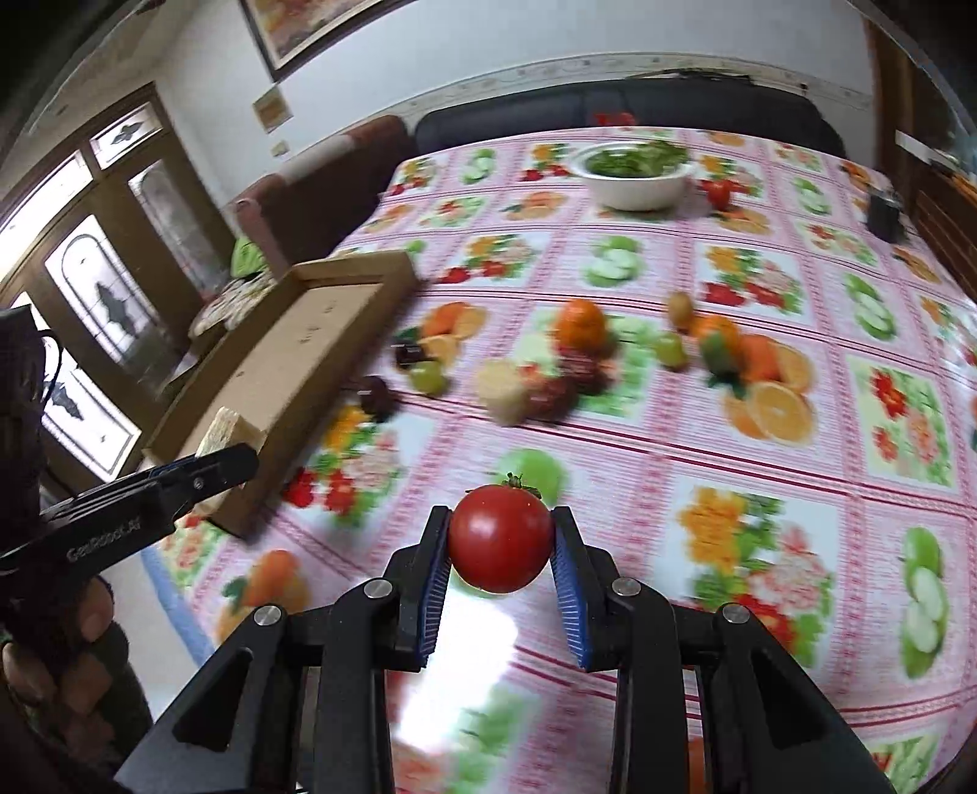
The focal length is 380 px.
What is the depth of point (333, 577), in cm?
18.9
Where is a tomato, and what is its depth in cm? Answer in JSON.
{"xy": [499, 537], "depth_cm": 9.8}
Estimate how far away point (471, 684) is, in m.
0.14
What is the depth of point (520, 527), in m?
0.10
